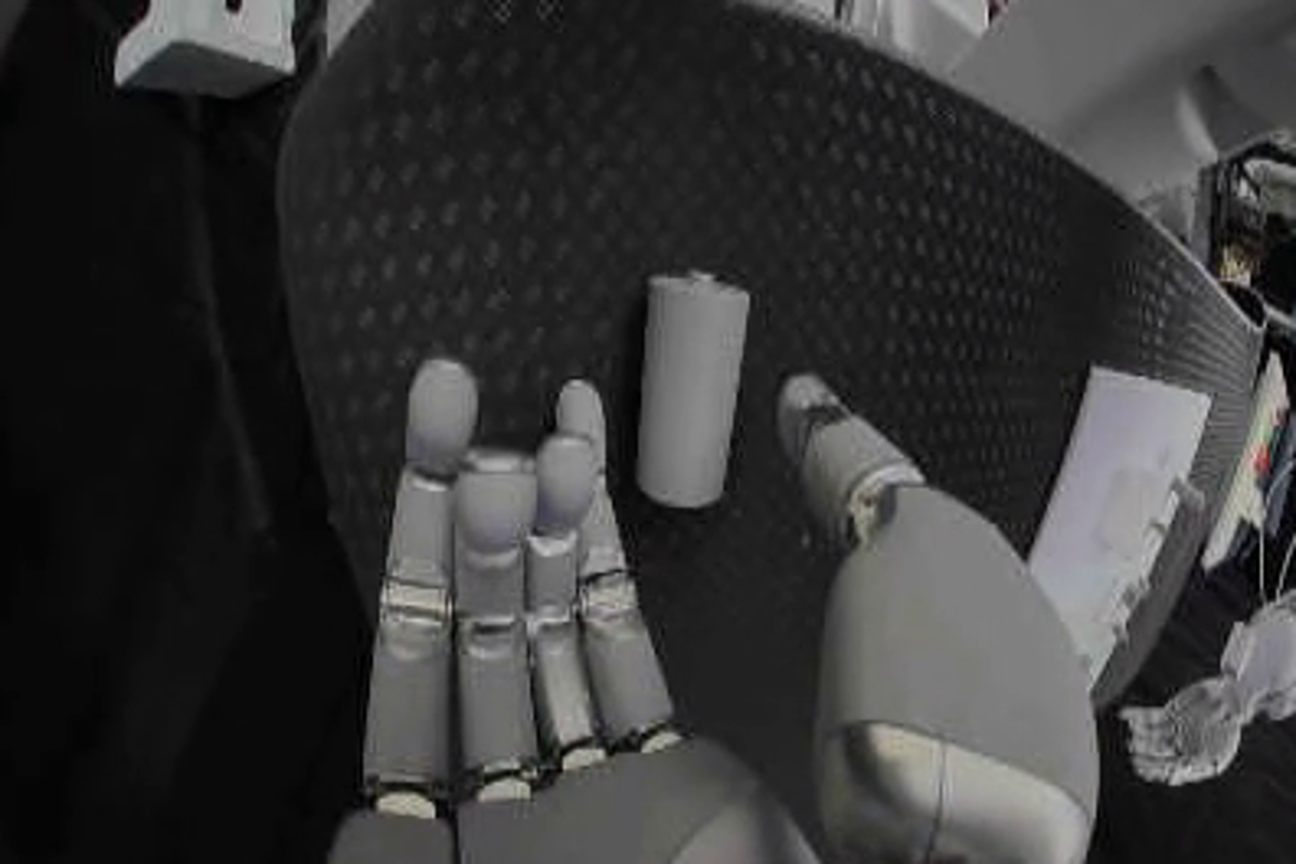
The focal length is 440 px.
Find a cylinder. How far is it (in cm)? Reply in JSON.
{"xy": [695, 325], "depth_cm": 12.6}
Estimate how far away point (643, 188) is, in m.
0.13
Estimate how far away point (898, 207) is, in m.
0.15
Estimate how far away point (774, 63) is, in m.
0.12
